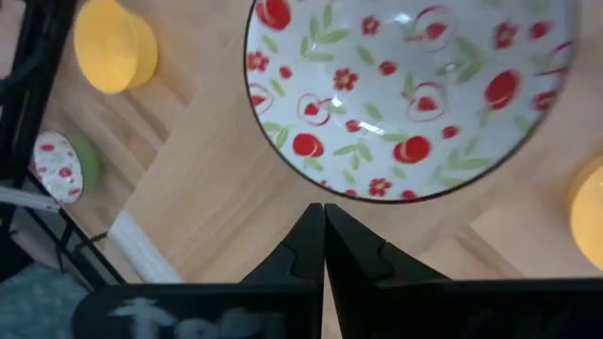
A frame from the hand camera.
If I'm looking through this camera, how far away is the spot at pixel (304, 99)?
16.6 centimeters.
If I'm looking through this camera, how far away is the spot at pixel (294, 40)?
15.8 centimeters.
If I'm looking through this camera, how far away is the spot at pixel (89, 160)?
48.5 centimeters.
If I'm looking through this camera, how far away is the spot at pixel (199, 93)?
24.2 centimeters.
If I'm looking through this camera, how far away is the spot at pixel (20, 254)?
246.0 centimeters.
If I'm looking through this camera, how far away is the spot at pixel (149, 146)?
47.7 centimeters.
